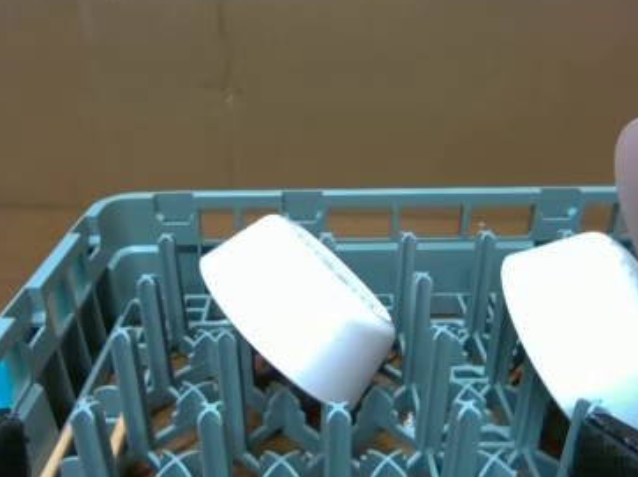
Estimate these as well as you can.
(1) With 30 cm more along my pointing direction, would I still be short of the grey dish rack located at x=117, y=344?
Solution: No
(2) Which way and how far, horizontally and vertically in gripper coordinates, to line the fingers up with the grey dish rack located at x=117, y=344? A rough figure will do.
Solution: Left by 9 cm and down by 9 cm
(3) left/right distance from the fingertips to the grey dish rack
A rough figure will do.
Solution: Left by 9 cm
